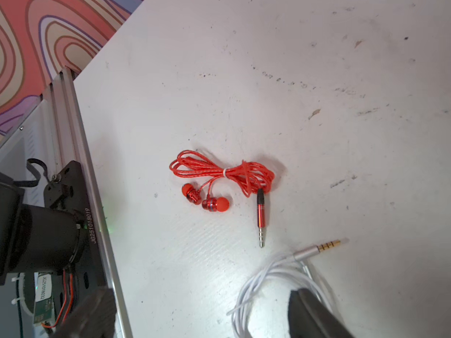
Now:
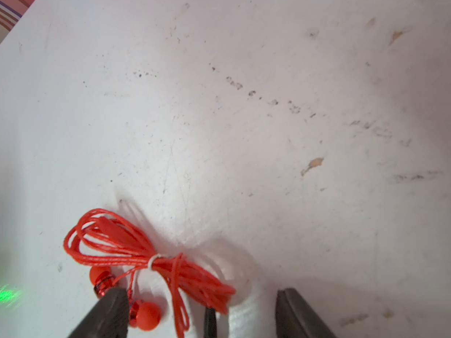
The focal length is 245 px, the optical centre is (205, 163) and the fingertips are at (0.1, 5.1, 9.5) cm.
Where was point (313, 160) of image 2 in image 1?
[315, 110]
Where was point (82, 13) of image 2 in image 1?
[157, 41]
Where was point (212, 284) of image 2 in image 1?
[263, 172]
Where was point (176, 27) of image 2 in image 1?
[227, 45]
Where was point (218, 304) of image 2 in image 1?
[266, 182]
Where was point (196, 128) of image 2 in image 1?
[245, 102]
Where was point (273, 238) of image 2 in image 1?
[293, 153]
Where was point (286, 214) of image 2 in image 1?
[300, 140]
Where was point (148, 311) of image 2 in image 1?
[222, 201]
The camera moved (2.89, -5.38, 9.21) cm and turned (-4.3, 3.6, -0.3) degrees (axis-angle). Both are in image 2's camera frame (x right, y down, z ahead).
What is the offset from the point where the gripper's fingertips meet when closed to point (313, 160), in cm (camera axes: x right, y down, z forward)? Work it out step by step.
Same point in image 1: (315, 110)
Lens distortion: small, but non-square pixels can throw off triangulation
Estimated depth ~ 11.0 cm
Right of the camera = (x - centre x) * depth / focal length = (313 - 205) * 11.0 / 245 = 4.8 cm
Down from the camera = (y - centre y) * depth / focal length = (160 - 163) * 11.0 / 245 = -0.1 cm
From the fingertips = (right, down, depth) - fingertips = (4.8, -0.1, 11.0) - (0.1, 5.1, 9.5) = (4.7, -5.2, 1.5) cm
Would closing now pinch that exact spot? no
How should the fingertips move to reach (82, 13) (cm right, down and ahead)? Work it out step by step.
Same point in image 1: (157, 41)
Lens distortion: small
With the camera's turn undone = (157, 41) rotated by (4.3, -3.6, 0.3) degrees = (139, 15)
Disparity in x = 139 - 82 = 57 px
Pixels from centre = 139 - 205 = -66 px
Depth = (focal length * move right - pixels from centre * move ahead) / disparity = (245 * 2.89 - (-66) * 9.21) / 57 = (708.05 - (-607.86)) / 57 = 1315.91 / 57 = 23.1 cm
Right of the camera ~ -11.6 cm
Down from the camera ~ -13.2 cm
From the fingertips = (right, down, depth) - fingertips = (-11.6, -13.2, 23.1) - (0.1, 5.1, 9.5) = (-11.7, -18.3, 13.6) cm
Would closing now pinch that exact spot? no
